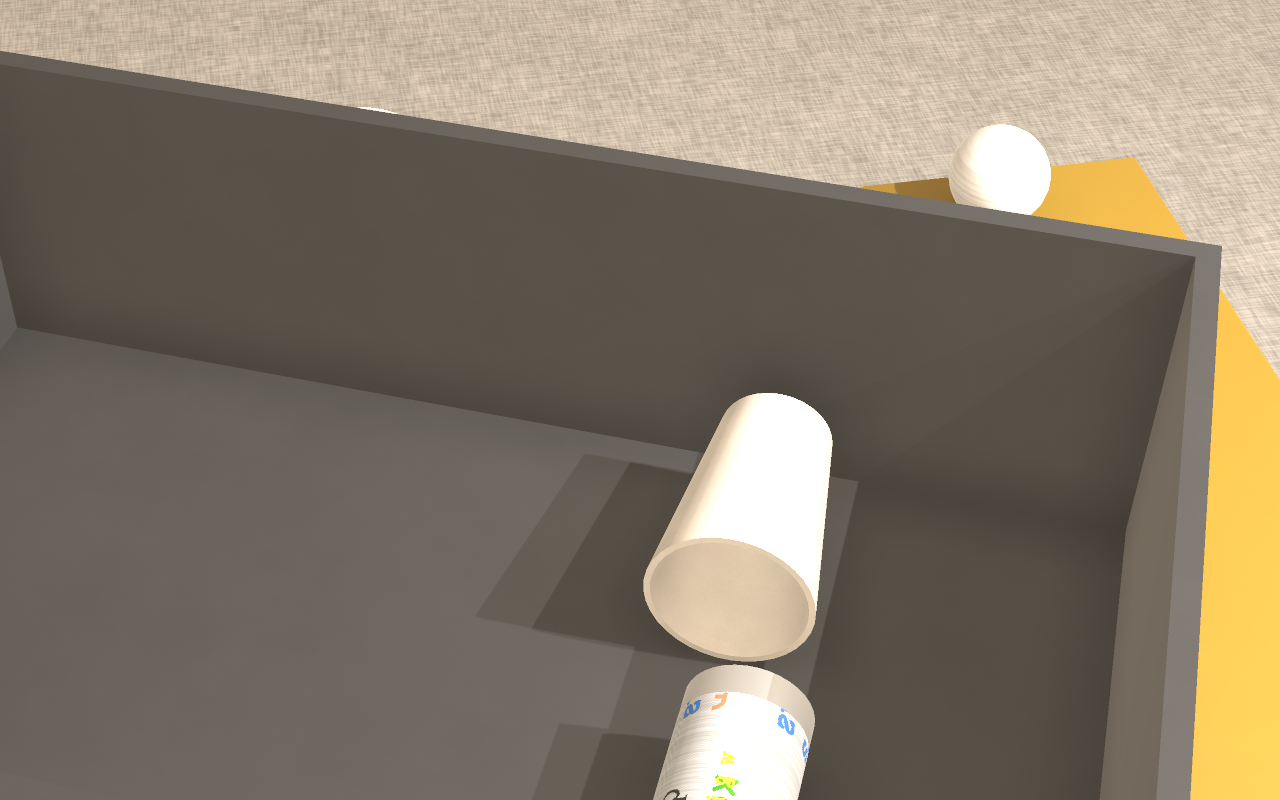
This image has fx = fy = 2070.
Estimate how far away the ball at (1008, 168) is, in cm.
115.9
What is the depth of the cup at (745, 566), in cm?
96.8
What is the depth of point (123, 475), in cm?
100.9
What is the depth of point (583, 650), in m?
0.931
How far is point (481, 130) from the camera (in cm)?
94.2
